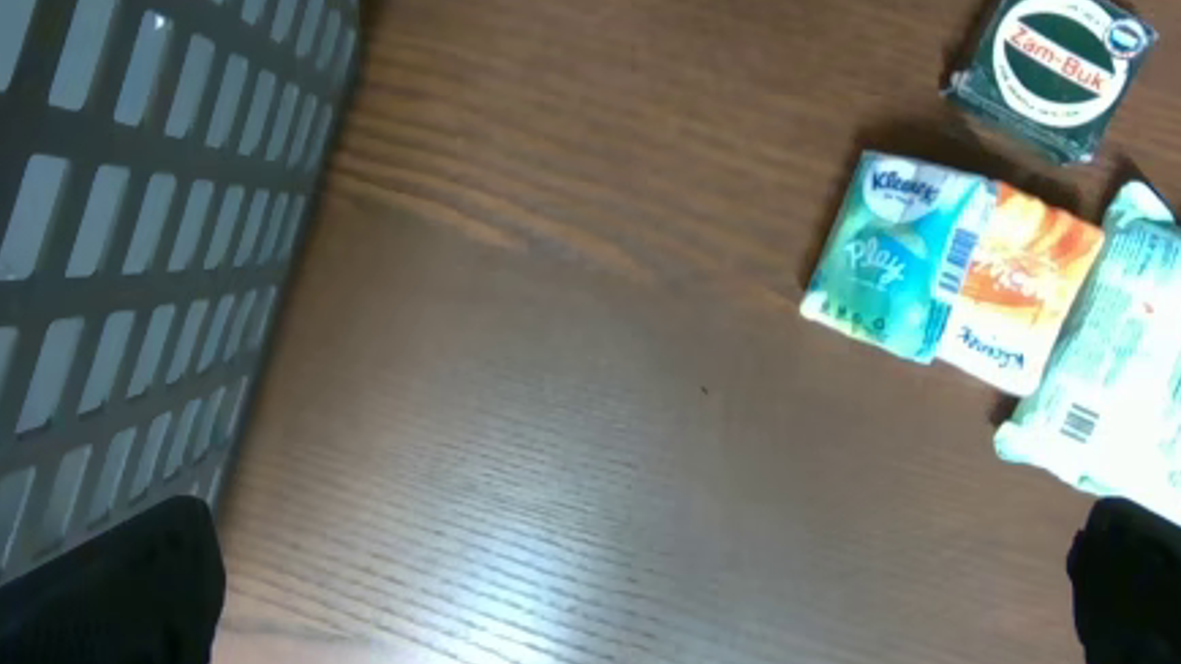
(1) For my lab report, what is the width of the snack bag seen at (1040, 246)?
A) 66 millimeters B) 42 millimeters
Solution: B
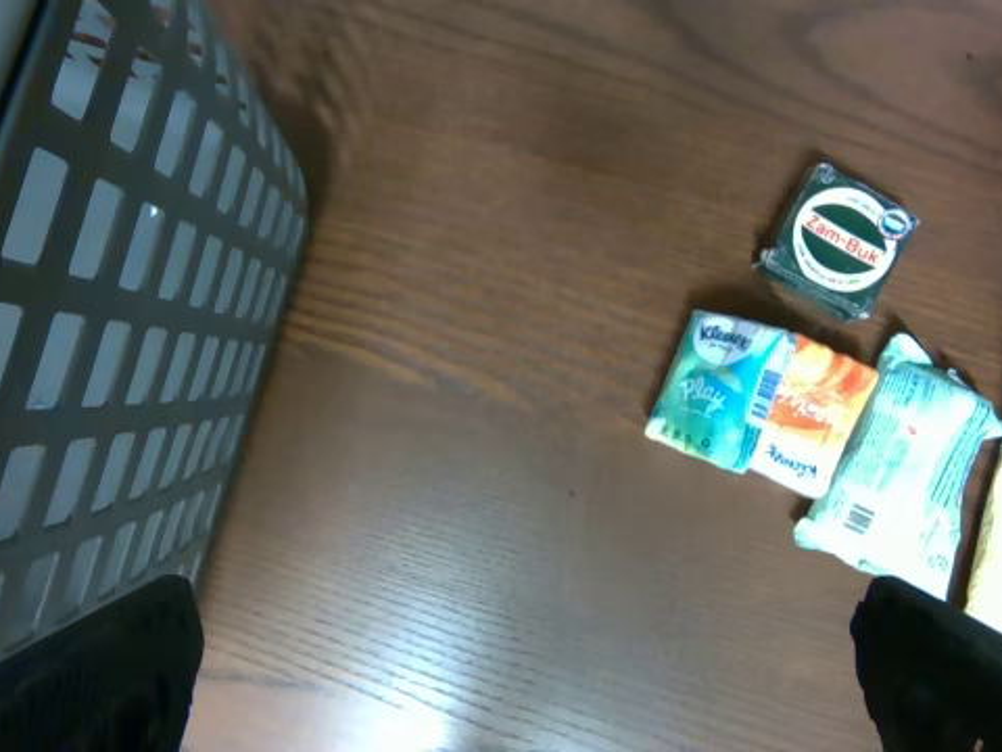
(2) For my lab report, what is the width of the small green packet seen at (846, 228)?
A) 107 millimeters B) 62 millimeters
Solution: B
